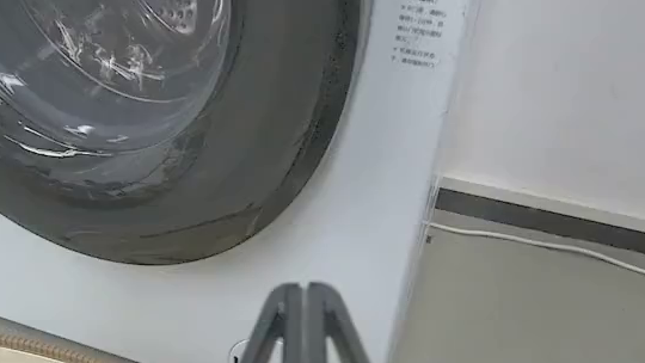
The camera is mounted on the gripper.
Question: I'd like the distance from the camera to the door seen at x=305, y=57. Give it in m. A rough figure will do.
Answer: 0.38 m

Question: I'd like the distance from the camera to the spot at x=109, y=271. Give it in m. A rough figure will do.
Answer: 0.61 m

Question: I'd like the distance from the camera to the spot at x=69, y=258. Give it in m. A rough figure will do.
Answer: 0.62 m

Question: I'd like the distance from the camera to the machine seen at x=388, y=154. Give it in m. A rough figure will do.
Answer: 0.44 m

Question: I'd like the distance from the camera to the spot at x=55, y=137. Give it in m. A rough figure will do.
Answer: 0.54 m

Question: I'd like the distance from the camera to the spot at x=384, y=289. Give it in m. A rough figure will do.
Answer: 0.50 m

